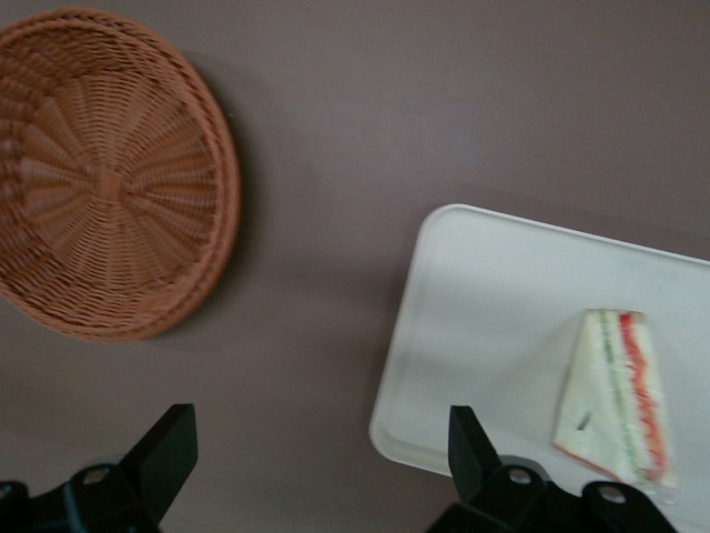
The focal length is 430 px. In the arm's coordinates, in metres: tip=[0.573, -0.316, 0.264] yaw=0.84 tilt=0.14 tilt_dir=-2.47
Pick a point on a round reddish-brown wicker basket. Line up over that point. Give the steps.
Round reddish-brown wicker basket: pixel (104, 179)
Going straight down, the gripper lands at: (381, 288)
Gap right in the image ≈ -0.272 m
Gap up in the image ≈ 0.108 m
Image right, in the arm's axes = (cos(yaw), sin(yaw)) = (cos(0.84), sin(0.84)) = (0.667, 0.745)
Image up, in the arm's axes = (-sin(yaw), cos(yaw)) = (-0.745, 0.667)
Move = gap right × image right + gap up × image up = -0.272 × (0.667, 0.745) + 0.108 × (-0.745, 0.667) = (-0.262, -0.131) m
New position = tip + move = (0.573, -0.316) + (-0.262, -0.131) = (0.311, -0.447) m
Distance to move = √((-0.262)² + (-0.131)²) = 0.293 m
Lined up to begin with (within 0.02 m)? 0.293 ≥ 0.02, so no
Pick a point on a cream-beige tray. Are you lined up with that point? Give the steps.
Cream-beige tray: pixel (487, 301)
Going straight down, the gripper lands at: (381, 288)
Gap right in the image ≈ 0.100 m
Gap up in the image ≈ -0.011 m
Image right, in the arm's axes = (cos(yaw), sin(yaw)) = (cos(0.84), sin(0.84)) = (0.667, 0.745)
Image up, in the arm's axes = (-sin(yaw), cos(yaw)) = (-0.745, 0.667)
Move = gap right × image right + gap up × image up = 0.100 × (0.667, 0.745) + (-0.011) × (-0.745, 0.667) = (0.075, 0.067) m
New position = tip + move = (0.573, -0.316) + (0.075, 0.067) = (0.648, -0.249) m
Distance to move = √(0.075² + 0.067²) = 0.101 m
Lined up (within 0.02 m)? 0.101 ≥ 0.02, so no
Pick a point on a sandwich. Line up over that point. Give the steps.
Sandwich: pixel (616, 400)
Going straight down, the gripper lands at: (381, 288)
Gap right in the image ≈ 0.193 m
Gap up in the image ≈ -0.076 m
Image right, in the arm's axes = (cos(yaw), sin(yaw)) = (cos(0.84), sin(0.84)) = (0.667, 0.745)
Image up, in the arm's axes = (-sin(yaw), cos(yaw)) = (-0.745, 0.667)
Move = gap right × image right + gap up × image up = 0.193 × (0.667, 0.745) + (-0.076) × (-0.745, 0.667) = (0.185, 0.093) m
New position = tip + move = (0.573, -0.316) + (0.185, 0.093) = (0.758, -0.223) m
Distance to move = √(0.185² + 0.093²) = 0.207 m
Lined up to begin with (within 0.02 m)? 0.207 ≥ 0.02, so no
